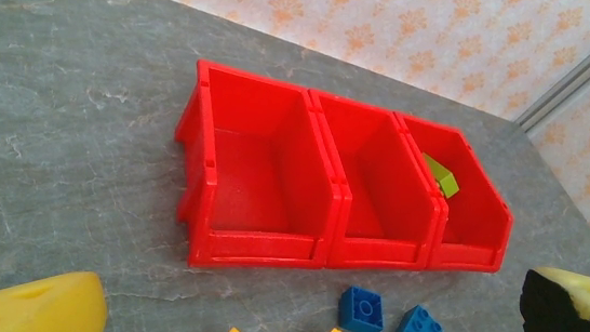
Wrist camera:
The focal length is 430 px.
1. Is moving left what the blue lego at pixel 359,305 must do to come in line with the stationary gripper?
Yes.
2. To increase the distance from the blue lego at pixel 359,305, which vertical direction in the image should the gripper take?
Up.
